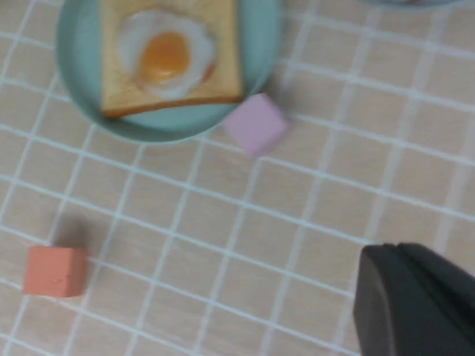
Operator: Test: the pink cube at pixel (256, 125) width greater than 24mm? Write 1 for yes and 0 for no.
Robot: 1
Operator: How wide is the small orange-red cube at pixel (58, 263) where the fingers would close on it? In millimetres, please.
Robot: 46mm
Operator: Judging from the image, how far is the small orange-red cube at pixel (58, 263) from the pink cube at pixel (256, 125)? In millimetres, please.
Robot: 181mm
